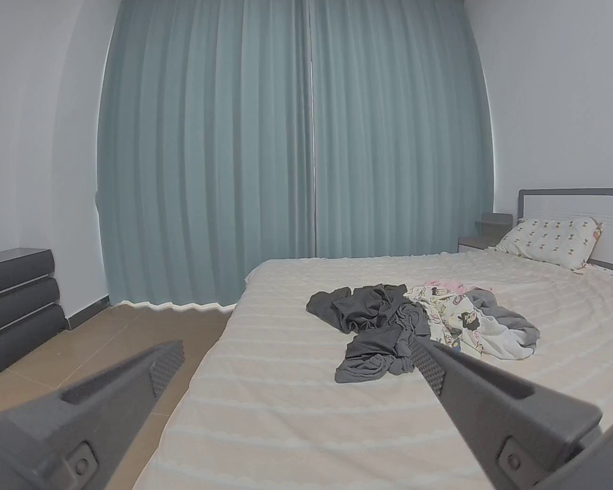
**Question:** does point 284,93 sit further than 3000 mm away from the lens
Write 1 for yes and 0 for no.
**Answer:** 0

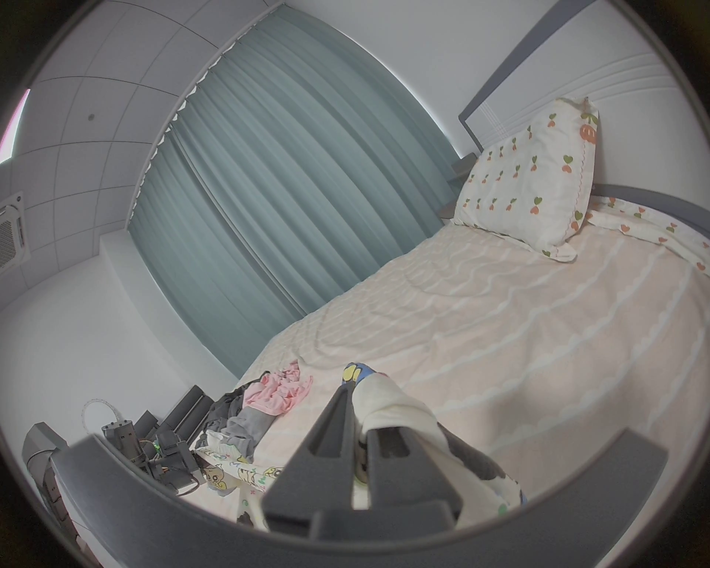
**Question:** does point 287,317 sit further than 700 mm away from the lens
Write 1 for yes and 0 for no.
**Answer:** 1

